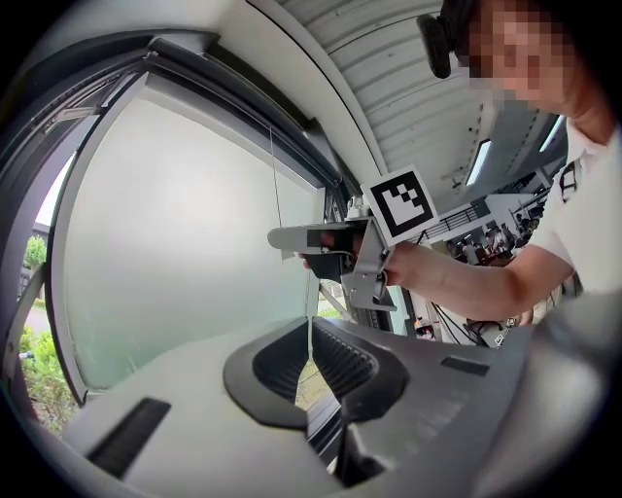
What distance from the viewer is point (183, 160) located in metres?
0.27

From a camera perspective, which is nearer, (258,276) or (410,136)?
(258,276)

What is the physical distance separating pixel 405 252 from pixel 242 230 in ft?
1.32

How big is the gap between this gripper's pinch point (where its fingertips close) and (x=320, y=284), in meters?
0.54

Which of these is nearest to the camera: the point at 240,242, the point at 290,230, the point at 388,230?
the point at 388,230

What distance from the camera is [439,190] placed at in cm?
256.5

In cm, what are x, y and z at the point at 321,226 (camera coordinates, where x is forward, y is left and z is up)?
(14.8, -1.2, 2.1)

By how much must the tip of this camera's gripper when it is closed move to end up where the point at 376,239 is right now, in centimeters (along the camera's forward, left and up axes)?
(1.9, -5.5, 6.0)

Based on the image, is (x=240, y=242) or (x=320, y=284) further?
(x=320, y=284)

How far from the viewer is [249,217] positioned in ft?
1.40

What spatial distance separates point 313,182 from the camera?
0.65 meters

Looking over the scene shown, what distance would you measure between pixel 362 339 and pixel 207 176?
454mm

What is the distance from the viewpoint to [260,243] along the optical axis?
0.46m

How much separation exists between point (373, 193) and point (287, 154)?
1.546ft

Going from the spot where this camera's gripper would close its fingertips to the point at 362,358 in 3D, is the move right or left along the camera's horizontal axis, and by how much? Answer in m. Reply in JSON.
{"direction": "right", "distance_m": 0.018}

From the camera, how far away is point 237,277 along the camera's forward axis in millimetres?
388

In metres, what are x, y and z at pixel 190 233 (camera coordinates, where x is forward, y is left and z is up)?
(0.295, 0.281, 0.031)

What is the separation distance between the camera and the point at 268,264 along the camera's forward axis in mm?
478

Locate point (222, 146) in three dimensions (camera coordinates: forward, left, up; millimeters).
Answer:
(341, 252, 293)

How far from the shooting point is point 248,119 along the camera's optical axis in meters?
0.32

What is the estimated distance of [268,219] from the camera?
1.585 feet

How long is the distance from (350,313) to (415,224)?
1.699 ft

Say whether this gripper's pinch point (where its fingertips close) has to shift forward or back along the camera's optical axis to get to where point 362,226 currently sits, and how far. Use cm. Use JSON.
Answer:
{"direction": "forward", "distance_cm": 3.0}

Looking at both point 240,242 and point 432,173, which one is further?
point 432,173

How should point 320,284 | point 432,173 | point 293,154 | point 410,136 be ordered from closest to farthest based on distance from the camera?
1. point 293,154
2. point 320,284
3. point 410,136
4. point 432,173

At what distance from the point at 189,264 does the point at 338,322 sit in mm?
361

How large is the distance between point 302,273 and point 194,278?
1.327ft
